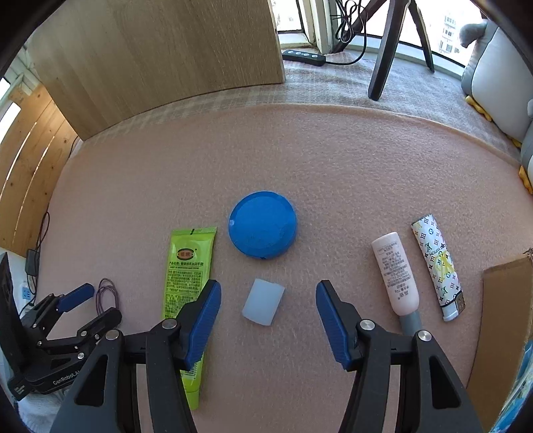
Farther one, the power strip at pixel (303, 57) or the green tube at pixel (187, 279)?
That would be the power strip.
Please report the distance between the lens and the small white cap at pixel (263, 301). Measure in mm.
The camera is 130 mm from the small white cap at pixel (263, 301).
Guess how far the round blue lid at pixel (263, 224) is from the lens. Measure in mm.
About 145 mm from the camera.
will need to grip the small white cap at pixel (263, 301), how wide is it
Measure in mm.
22 mm
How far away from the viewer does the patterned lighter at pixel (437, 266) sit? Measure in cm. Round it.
Somewhere near 11 cm.
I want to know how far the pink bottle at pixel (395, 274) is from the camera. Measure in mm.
That's 110 mm.
